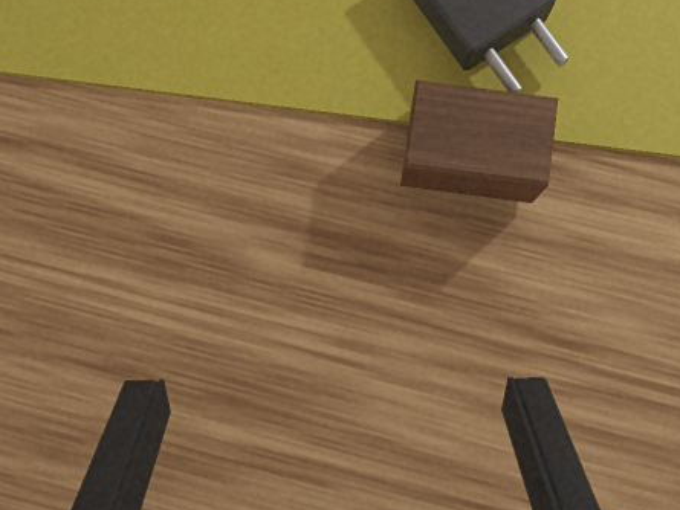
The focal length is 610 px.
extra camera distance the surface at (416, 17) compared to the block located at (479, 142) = 32 millimeters
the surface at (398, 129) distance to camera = 218 millimeters
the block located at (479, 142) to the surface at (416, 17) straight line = 61 millimeters
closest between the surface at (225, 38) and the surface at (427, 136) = the surface at (427, 136)
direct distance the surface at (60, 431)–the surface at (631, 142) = 217 millimeters
